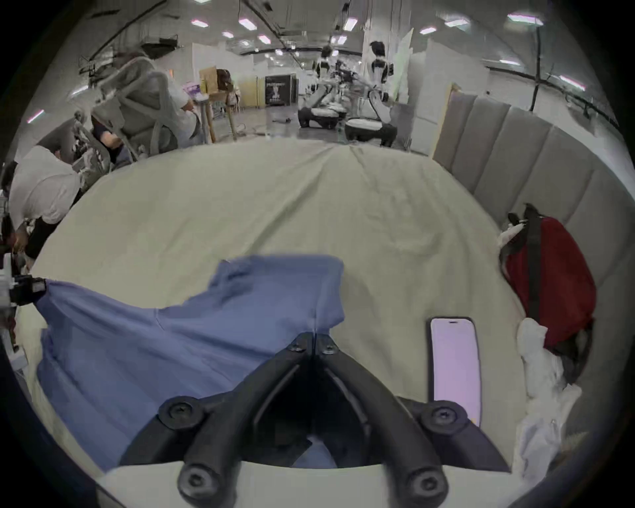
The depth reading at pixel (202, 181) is 40.9 centimeters.
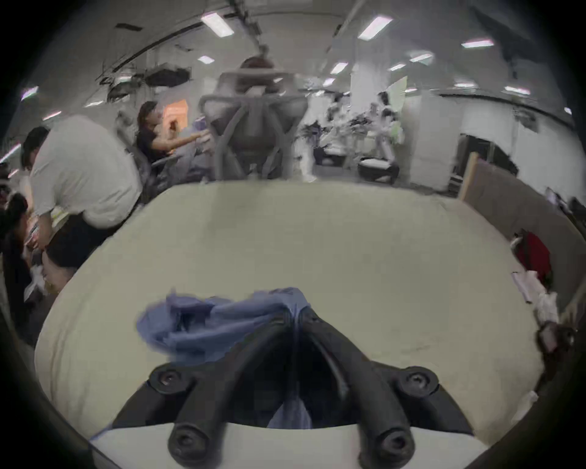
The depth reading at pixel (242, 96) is 52.0 centimeters.
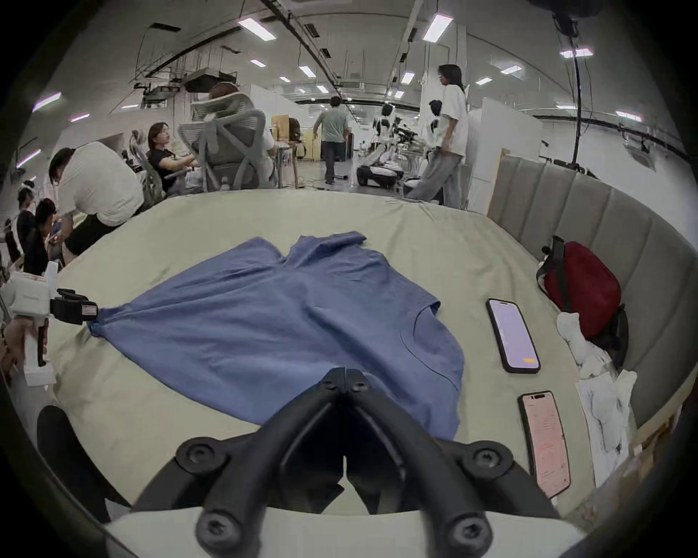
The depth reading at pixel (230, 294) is 30.6 centimeters.
